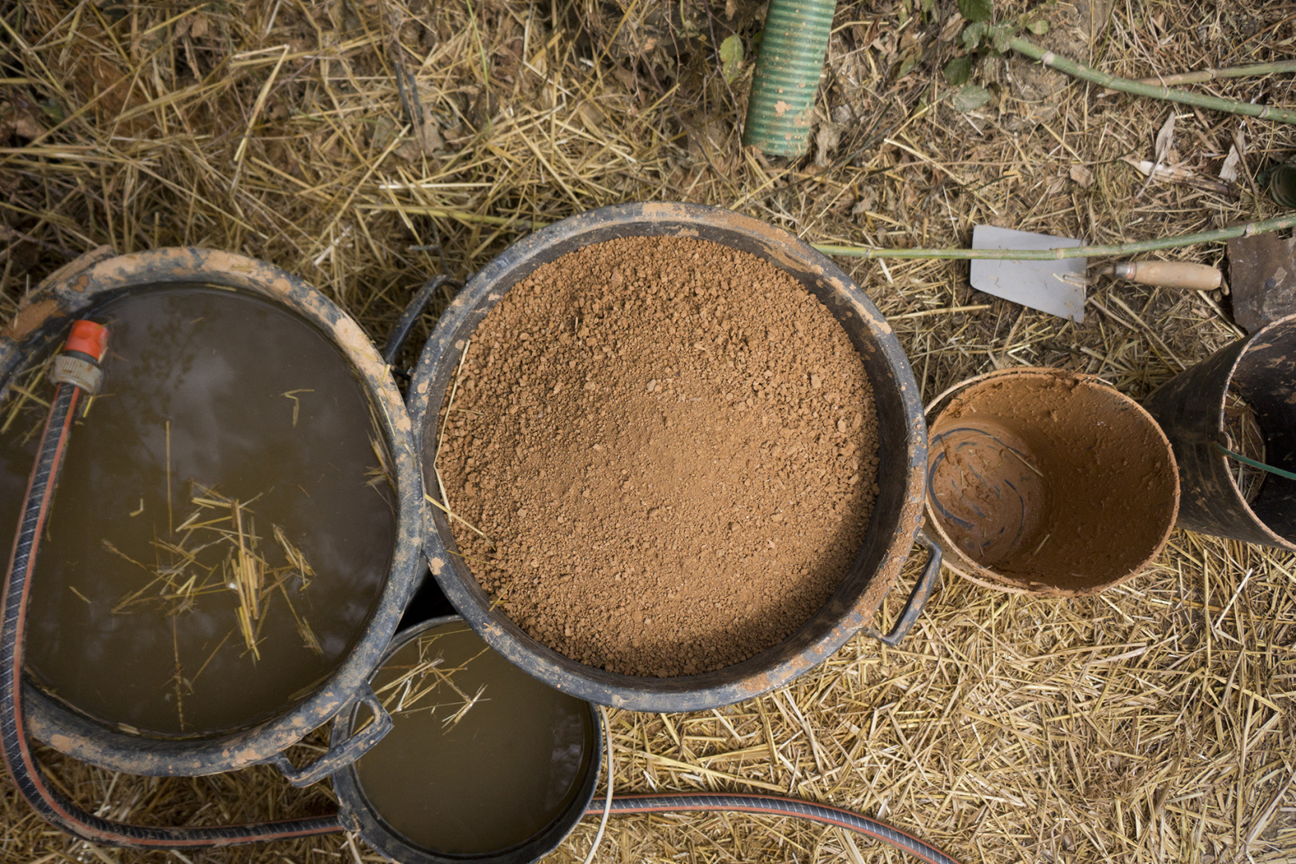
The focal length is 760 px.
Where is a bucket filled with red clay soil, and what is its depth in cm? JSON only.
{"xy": [670, 456], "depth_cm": 74.8}
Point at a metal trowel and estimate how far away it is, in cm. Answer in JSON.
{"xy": [1070, 272], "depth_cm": 107.4}
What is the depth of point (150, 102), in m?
0.883
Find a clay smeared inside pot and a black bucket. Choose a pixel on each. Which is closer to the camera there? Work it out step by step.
Clay smeared inside pot: pixel (1050, 483), depth ≈ 104.9 cm
Black bucket: pixel (890, 468), depth ≈ 81.7 cm
Depths: 81.7 < 104.9
Closer to the camera: black bucket
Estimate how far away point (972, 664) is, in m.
1.012
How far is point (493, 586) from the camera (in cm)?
77.6
